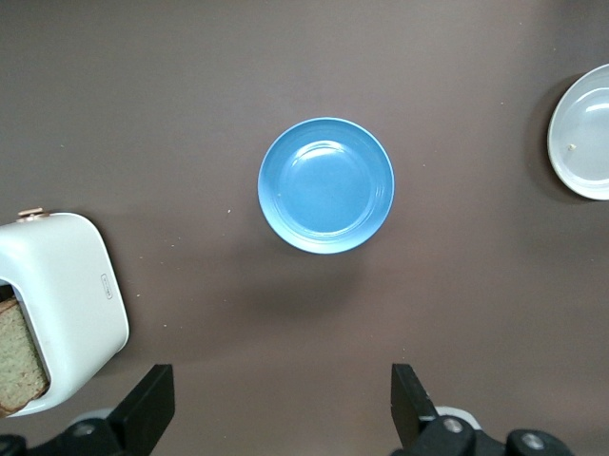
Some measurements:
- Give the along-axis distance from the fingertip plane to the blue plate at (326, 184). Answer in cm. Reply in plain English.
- The forward offset of the blue plate at (326, 184) from the gripper's fingertips along the tool axis is 40.0 cm.
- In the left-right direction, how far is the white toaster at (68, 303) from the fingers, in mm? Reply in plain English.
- The off-center distance of the white toaster at (68, 303) from the gripper centerline is 283 mm left.
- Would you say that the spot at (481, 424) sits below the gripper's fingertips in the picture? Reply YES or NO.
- YES.
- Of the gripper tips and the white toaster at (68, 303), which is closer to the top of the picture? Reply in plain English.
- The white toaster at (68, 303) is closer to the top edge than the gripper tips.
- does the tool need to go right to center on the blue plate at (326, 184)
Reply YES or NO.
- YES
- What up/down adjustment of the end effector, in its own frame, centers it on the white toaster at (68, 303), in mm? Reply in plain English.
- The TCP, moving up or down in the gripper frame to center on the white toaster at (68, 303), needs to go 50 mm down.
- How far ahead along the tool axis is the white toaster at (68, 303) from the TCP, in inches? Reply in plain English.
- The remaining forward travel before the fingers are even with the white toaster at (68, 303) is 10.9 in.
